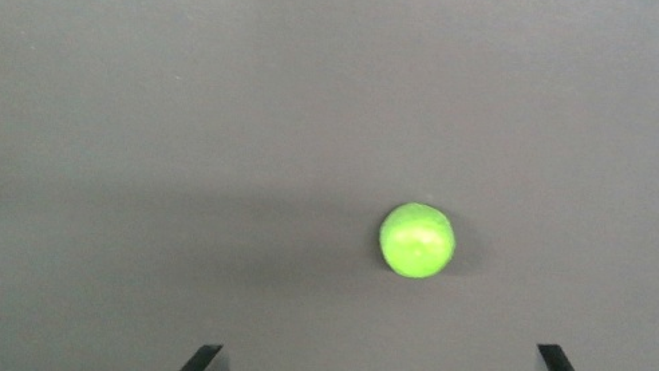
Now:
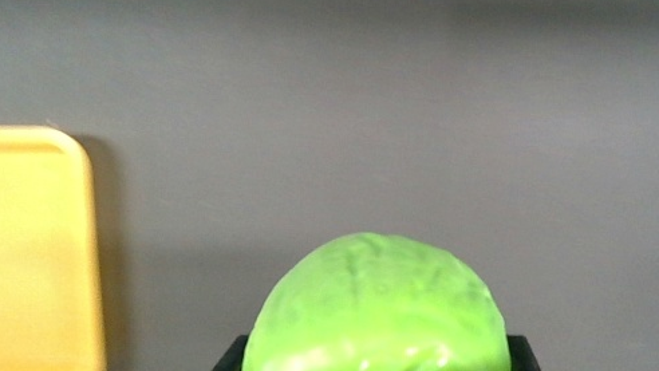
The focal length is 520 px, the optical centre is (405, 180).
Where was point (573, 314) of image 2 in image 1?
[369, 163]
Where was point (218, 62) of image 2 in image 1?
out of view
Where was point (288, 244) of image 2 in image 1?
[102, 78]
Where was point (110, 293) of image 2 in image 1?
out of view
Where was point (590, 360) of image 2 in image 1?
[384, 209]
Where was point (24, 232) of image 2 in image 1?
out of view
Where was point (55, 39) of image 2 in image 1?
out of view
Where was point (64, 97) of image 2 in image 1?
out of view
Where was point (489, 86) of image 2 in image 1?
out of view
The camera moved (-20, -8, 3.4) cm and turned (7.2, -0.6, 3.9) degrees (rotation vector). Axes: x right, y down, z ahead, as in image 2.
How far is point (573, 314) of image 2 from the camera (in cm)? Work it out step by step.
Same point in image 1: (369, 163)
Lens distortion: small
Without the rotation = (369, 163) rotated by (-7.2, 0.6, -3.9) degrees = (375, 231)
Parallax in x = 375 - 573 = -198 px
Pixels from centre = 375 - 405 = -30 px
Depth = (focal length × move right - pixels from centre × move ahead) / parallax = (520 × (-20) - (-30) × 3.4) / (-198) = (-10400 - (-102)) / (-198) = -10298 / (-198) = 52.0 cm
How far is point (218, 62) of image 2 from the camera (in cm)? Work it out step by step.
Same point in image 1: out of view, so can't triangulate
Depth by eye ≈ 49.8 cm
